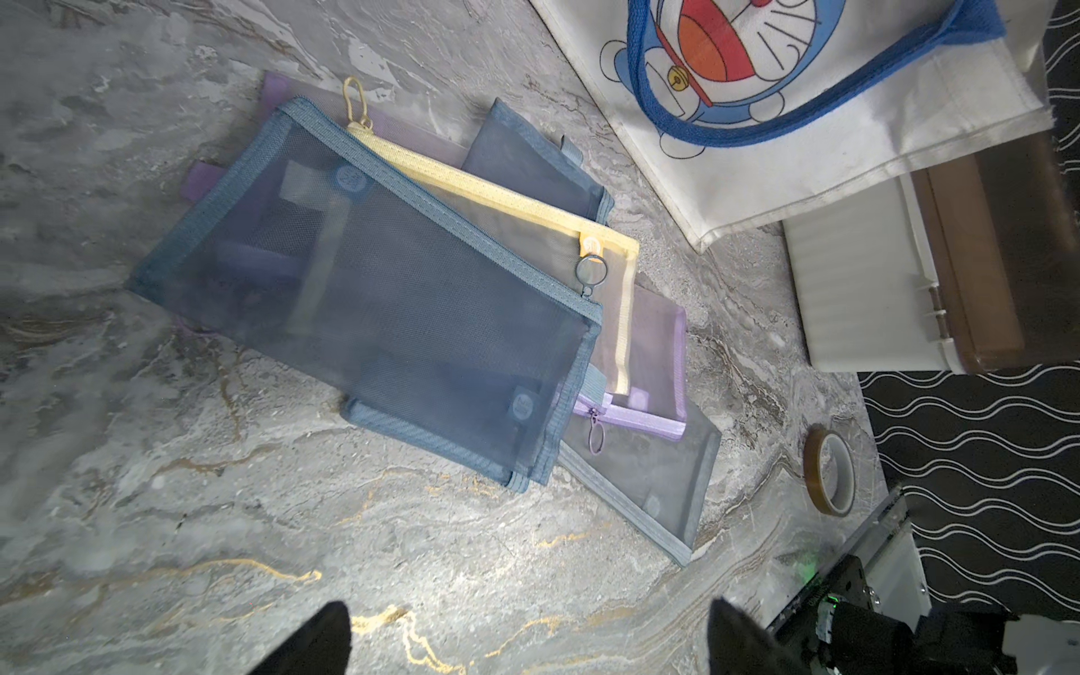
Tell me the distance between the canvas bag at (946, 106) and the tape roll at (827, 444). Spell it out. Thirty-five centimetres
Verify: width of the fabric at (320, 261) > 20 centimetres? No
